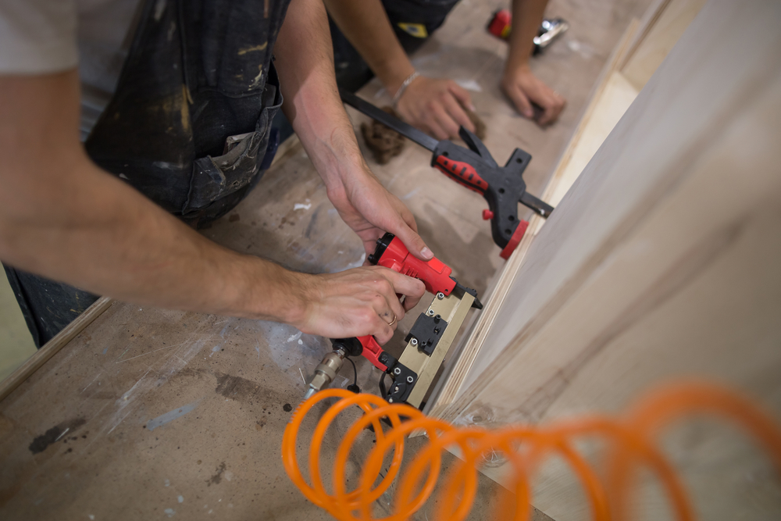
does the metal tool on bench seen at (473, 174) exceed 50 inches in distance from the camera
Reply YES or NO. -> NO.
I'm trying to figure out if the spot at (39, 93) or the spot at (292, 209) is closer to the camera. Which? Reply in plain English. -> Between the spot at (39, 93) and the spot at (292, 209), the lens is nearest to the spot at (39, 93).
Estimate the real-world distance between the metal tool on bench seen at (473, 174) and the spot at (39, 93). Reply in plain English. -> The metal tool on bench seen at (473, 174) and the spot at (39, 93) are 19.1 inches apart.
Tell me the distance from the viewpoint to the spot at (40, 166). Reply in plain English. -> Measured from the camera, the spot at (40, 166) is 11.4 inches away.
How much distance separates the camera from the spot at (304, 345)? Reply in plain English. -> In this image, the depth of the spot at (304, 345) is roughly 20.7 inches.
